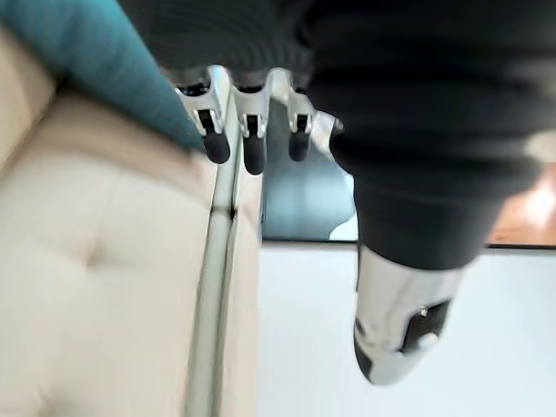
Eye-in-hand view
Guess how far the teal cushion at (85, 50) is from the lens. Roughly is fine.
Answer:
44 cm
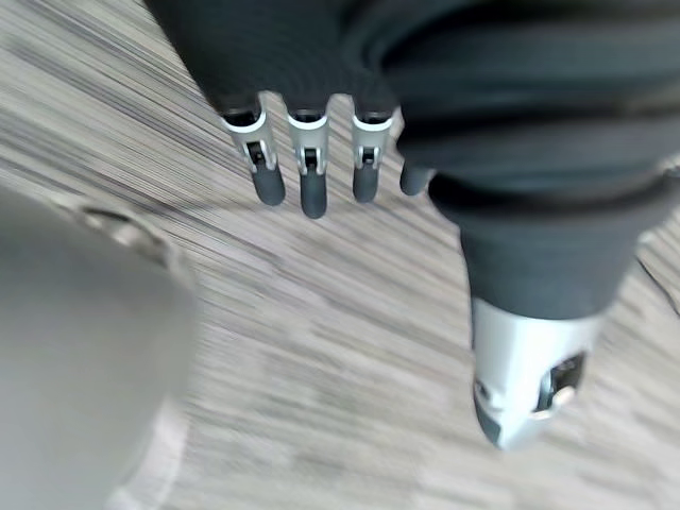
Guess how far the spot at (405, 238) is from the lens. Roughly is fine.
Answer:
69 cm
